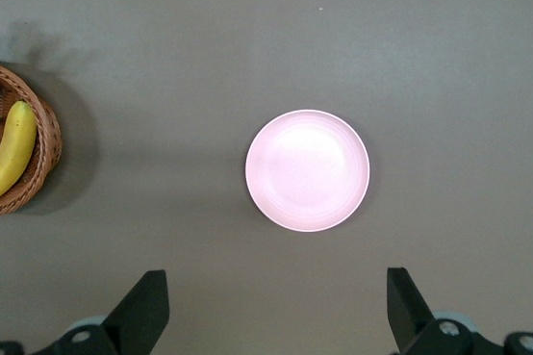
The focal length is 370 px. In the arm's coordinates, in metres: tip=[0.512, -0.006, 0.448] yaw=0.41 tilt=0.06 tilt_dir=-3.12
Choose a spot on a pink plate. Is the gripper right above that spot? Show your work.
Pink plate: at (307, 159)
Spot straight below the gripper: (308, 152)
Error right in the picture ≈ -0.001 m
Error up in the picture ≈ -0.010 m
Picture right, in the arm's axes = (cos(yaw), sin(yaw)) = (cos(0.41), sin(0.41)) = (0.917, 0.399)
Picture up, in the arm's axes = (-sin(yaw), cos(yaw)) = (-0.399, 0.917)
Move = error right × picture right + error up × picture up = -0.001 × (0.917, 0.399) + (-0.010) × (-0.399, 0.917) = (0.003, -0.010) m
New position = tip + move = (0.512, -0.006) + (0.003, -0.010) = (0.515, -0.016) m
Distance to move = √(0.003² + (-0.010)²) = 0.010 m
Lined up (within 0.02 m)? 0.010 < 0.02, so yes
